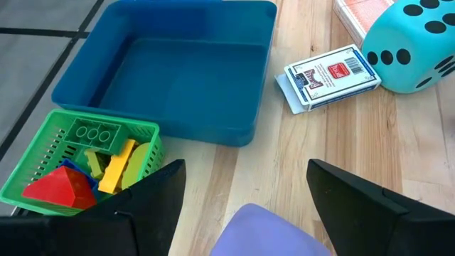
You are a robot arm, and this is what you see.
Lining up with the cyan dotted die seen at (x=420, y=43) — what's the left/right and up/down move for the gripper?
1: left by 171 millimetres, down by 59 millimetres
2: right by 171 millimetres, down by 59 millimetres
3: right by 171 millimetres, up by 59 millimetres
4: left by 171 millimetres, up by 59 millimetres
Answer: 3
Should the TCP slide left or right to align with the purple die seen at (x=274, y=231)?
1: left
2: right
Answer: 2
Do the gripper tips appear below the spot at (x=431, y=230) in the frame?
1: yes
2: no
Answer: 2
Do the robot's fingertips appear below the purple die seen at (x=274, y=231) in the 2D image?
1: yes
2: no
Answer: 2
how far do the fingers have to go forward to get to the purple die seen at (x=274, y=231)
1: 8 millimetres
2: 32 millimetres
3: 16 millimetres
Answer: 2
